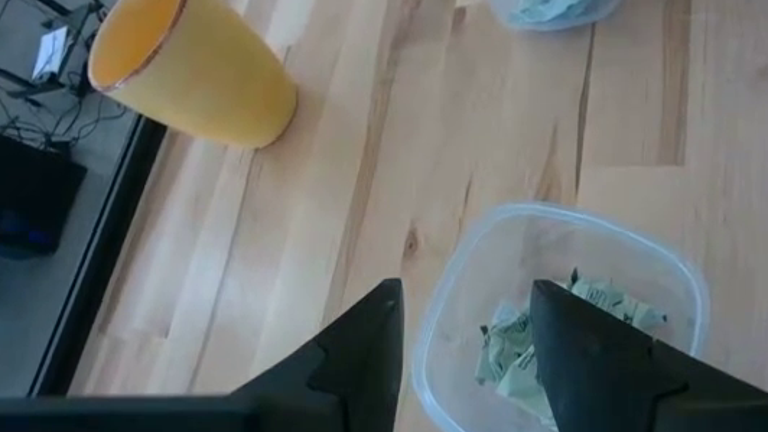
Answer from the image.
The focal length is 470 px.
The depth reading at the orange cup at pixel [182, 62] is 25 centimeters.
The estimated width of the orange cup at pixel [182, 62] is 8 centimeters.
